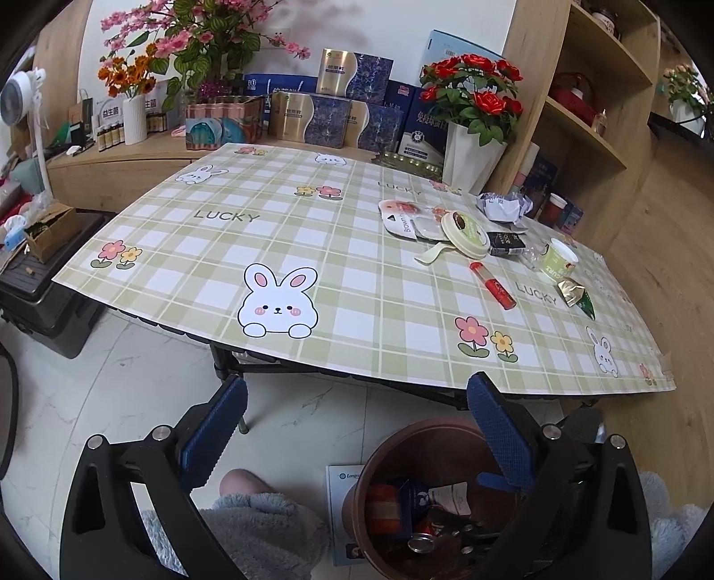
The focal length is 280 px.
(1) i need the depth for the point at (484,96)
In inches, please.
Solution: Approximately 17.9 inches.
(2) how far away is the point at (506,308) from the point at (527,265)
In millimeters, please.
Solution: Looks like 169 millimeters.
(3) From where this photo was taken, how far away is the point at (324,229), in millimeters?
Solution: It's roughly 344 millimeters from the lens.
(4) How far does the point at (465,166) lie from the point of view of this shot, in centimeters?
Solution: 63.7 centimeters from the camera.
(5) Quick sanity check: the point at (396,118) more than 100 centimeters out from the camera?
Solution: No.
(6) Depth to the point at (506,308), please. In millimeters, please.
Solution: The point at (506,308) sits about 306 millimeters away.
